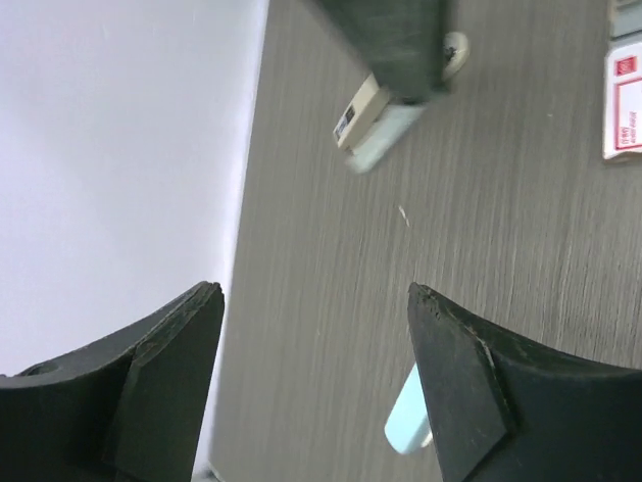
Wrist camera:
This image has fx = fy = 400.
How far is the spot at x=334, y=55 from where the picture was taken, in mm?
About 490 mm
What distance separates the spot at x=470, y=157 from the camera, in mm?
About 336 mm
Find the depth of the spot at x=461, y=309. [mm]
About 113 mm
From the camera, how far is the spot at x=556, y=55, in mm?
About 290 mm
